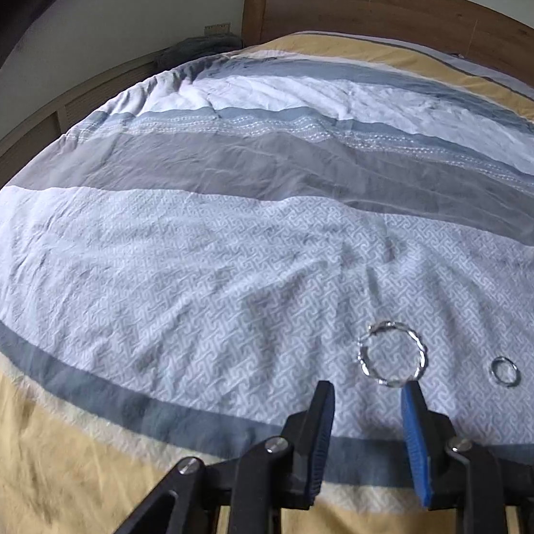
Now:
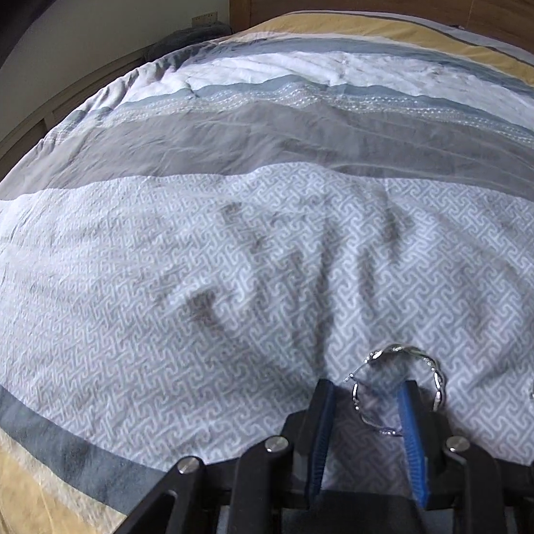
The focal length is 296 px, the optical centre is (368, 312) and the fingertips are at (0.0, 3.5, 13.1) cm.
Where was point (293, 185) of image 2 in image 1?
[317, 214]
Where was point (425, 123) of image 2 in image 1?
[418, 164]
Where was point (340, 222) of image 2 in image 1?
[353, 246]
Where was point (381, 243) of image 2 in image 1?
[382, 264]
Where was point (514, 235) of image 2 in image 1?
[480, 260]
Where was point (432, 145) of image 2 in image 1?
[422, 185]
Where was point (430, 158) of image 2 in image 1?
[420, 197]
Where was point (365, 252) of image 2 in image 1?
[371, 268]
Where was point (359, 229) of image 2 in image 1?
[366, 253]
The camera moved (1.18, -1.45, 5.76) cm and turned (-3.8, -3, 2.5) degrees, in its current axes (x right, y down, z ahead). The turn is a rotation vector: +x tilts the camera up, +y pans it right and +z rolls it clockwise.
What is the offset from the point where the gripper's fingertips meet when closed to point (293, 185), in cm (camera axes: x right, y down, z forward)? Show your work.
Match in image 1: (317, 214)
Lens distortion: too large to triangulate
Depth: about 16.0 cm
Right of the camera: about -4.5 cm
Down from the camera: about -7.5 cm
Offset = (right, down, depth) - fingertips = (-4.5, -7.5, 16.0) - (0.0, 3.5, 13.1) = (-4.5, -11.0, 2.9) cm
Between the fingers? no
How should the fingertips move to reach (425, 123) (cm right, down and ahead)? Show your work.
Match in image 1: (418, 164)
Lens distortion: too large to triangulate
Depth: about 24.3 cm
Right of the camera: about 5.6 cm
Down from the camera: about -18.4 cm
Offset = (right, down, depth) - fingertips = (5.6, -18.4, 24.3) - (0.0, 3.5, 13.1) = (5.6, -21.9, 11.2) cm
Between the fingers? no
